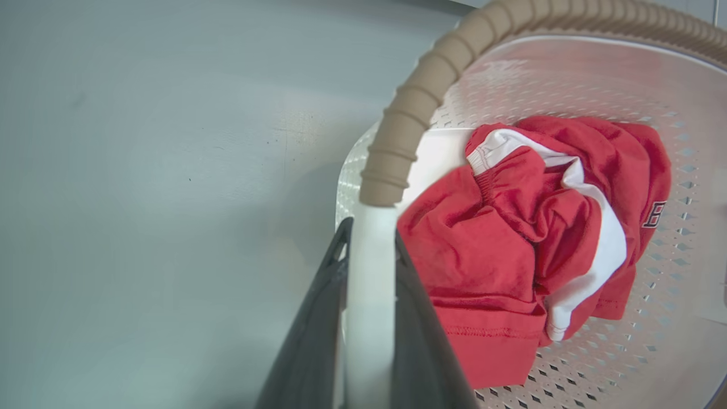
range to the surface at (491, 328) = 6.9 inches
camera depth of the surface at (77, 22) = 5.8 inches
the surface at (570, 238)/the surface at (653, 284) closer to camera = The surface at (570, 238)
Distance (the surface at (570, 238), the surface at (532, 211)) = 1.2 inches
distance from camera to the surface at (532, 211) = 7.3 inches
camera range to the surface at (169, 61) = 6.7 inches
viewer distance to the surface at (657, 175) = 7.5 inches
